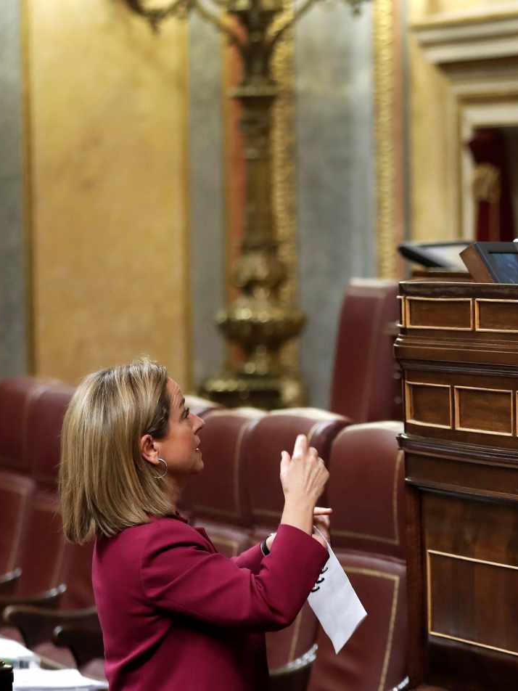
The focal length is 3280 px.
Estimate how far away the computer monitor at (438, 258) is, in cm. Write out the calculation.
Endpoints: (397, 247), (467, 247)
Real size ≈ 17.3 cm
Apparent size = 467 − 397 = 70 px
Distance from the camera = focal length × real size / apparent size = 3280 × 17.3 / 70 = 810.6 cm
